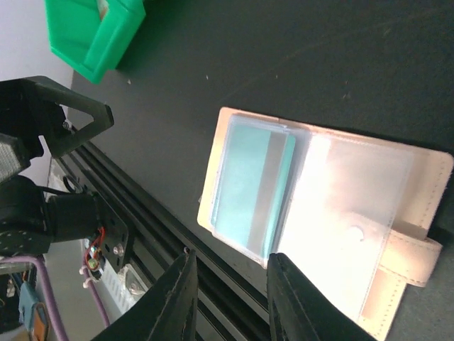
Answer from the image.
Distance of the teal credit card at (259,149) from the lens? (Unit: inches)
I'd estimate 7.7in.
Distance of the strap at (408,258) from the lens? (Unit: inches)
I'd estimate 5.2in.
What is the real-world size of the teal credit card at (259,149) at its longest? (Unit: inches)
close to 3.6in
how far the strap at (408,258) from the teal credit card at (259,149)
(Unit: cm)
I'd say 10.7cm.
